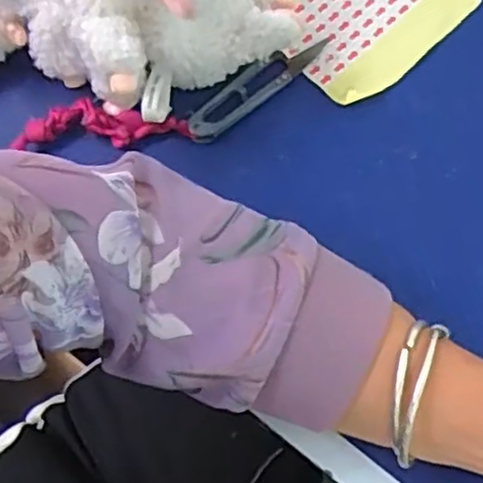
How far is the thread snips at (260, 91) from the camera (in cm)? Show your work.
Opposite edges: (192, 139), (327, 38)
Real span ≈ 10.3 cm
Span in pixels = sqrt((327 - 192)^2 + (139 - 38)^2) = 169 px
Focal length ≈ 700 px
Depth = focal length * real span / span in pixels = 700 * 10.3 / 169 = 42.7 cm
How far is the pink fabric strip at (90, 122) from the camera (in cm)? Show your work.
Opposite edges: (16, 137), (191, 137)
Real span ≈ 10.2 cm
Span in pixels = 191 - 16 = 175 px
Depth = focal length * real span / span in pixels = 700 * 10.2 / 175 = 40.8 cm
